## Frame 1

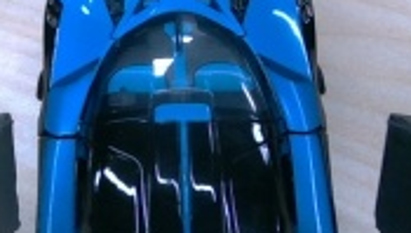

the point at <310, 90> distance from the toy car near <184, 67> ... 0.026m.
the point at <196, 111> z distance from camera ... 0.089m.
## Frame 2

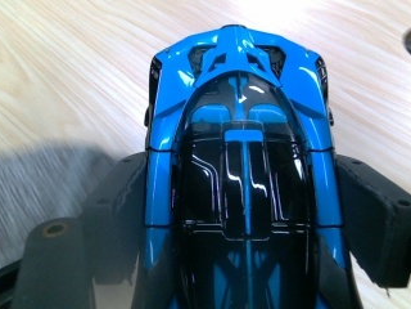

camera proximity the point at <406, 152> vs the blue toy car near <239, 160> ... The blue toy car near <239, 160>.
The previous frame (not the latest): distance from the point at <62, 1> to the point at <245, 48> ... 0.041m.
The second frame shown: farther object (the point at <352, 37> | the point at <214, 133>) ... The point at <352, 37>.
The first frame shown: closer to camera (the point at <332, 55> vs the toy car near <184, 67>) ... The toy car near <184, 67>.
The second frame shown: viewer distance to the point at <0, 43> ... 0.289m.
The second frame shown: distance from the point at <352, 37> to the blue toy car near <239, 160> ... 0.241m.
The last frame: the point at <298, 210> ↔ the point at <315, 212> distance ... 0.005m.
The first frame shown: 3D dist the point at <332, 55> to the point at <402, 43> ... 0.021m.
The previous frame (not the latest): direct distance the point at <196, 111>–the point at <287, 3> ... 0.036m.
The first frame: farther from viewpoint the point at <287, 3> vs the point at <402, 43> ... The point at <402, 43>.
